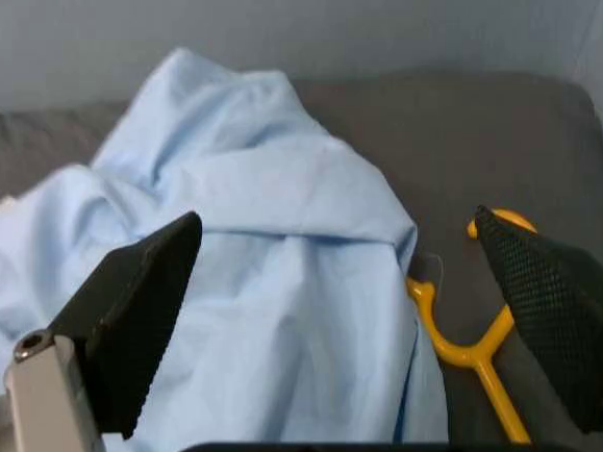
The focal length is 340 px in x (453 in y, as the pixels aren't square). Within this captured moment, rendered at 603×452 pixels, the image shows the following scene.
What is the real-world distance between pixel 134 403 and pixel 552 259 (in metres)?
0.111

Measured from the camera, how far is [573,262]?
85mm

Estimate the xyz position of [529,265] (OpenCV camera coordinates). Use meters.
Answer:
(0.064, 0.008, 0.093)

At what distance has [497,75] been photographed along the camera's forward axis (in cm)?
38.6

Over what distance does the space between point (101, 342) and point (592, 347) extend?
0.355 ft

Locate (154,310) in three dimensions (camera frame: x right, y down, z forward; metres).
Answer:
(-0.040, 0.017, 0.092)

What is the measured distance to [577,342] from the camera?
0.078 m

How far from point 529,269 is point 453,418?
0.574 feet

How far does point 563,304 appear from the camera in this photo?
3.19 inches

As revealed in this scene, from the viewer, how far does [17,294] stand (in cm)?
28.8

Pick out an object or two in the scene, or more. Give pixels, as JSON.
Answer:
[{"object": "shirt", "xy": [272, 286]}, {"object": "hanger", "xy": [481, 355]}]

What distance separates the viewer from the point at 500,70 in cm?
39.8

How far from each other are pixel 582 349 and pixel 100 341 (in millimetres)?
108

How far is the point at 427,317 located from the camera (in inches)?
10.34

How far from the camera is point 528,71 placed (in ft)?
1.255
